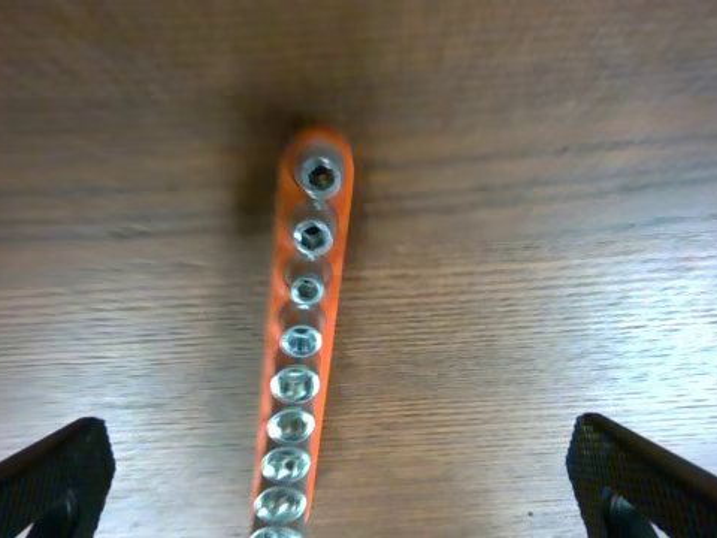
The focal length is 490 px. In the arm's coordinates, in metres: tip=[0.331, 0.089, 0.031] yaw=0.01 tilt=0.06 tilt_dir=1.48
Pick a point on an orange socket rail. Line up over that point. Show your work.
Orange socket rail: at (317, 166)
Going straight down, the gripper lands at: (339, 336)
Gap right in the image ~ -0.006 m
Gap up in the image ~ 0.049 m
Image right, in the arm's axes = (cos(yaw), sin(yaw)) = (cos(0.01), sin(0.01)) = (1.000, 0.010)
Image up, in the arm's axes = (-sin(yaw), cos(yaw)) = (-0.010, 1.000)
Move = gap right * image right + gap up * image up = -0.006 * (1.000, 0.010) + 0.049 * (-0.010, 1.000) = (-0.006, 0.049) m
New position = tip + move = (0.331, 0.089) + (-0.006, 0.049) = (0.325, 0.138) m
Distance to move = sqrt((-0.006)**2 + 0.049**2) = 0.049 m
Lined up before the move (within 0.02 m)? 0.049 >= 0.02, so no
